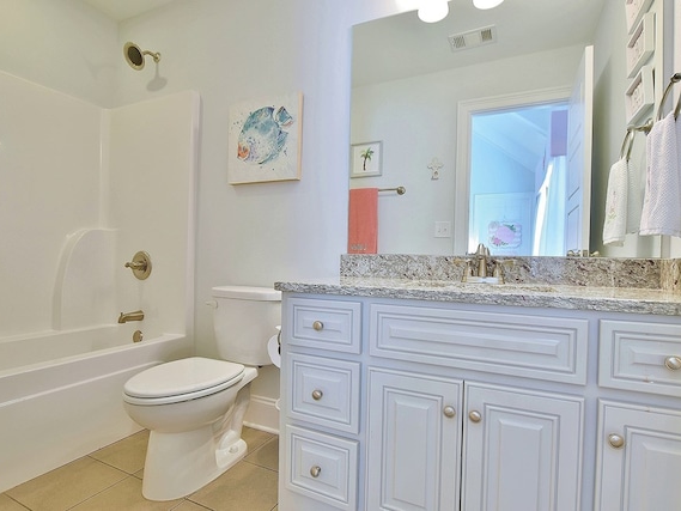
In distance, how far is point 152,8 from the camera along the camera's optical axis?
2321 mm

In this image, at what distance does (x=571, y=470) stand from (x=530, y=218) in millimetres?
849

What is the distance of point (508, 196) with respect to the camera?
1.43m

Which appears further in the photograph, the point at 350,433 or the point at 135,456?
the point at 135,456

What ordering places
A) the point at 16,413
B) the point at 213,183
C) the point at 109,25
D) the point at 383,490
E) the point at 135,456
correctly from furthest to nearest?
1. the point at 109,25
2. the point at 213,183
3. the point at 135,456
4. the point at 16,413
5. the point at 383,490

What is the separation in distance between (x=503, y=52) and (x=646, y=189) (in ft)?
2.55

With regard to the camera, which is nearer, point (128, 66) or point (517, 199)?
point (517, 199)

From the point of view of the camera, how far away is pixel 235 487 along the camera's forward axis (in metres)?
1.48

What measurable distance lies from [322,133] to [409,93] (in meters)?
0.45

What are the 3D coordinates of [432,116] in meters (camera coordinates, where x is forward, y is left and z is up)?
(1.58, -0.40, 0.60)

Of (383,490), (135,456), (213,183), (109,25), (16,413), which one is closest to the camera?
(383,490)

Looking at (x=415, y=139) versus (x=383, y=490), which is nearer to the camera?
(x=383, y=490)

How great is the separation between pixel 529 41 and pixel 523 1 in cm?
17

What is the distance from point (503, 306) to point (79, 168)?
2573mm

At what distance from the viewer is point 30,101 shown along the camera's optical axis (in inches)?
79.1

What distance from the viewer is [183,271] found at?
6.85 ft

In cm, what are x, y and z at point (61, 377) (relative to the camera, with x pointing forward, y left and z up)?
(153, 121, -53)

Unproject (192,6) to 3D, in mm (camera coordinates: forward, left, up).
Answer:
(2169, 901, 1508)

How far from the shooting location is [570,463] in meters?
0.88

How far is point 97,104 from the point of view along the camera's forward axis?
241 centimetres

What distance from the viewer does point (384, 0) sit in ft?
5.47

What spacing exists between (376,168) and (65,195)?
1949mm

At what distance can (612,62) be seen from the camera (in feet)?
4.27
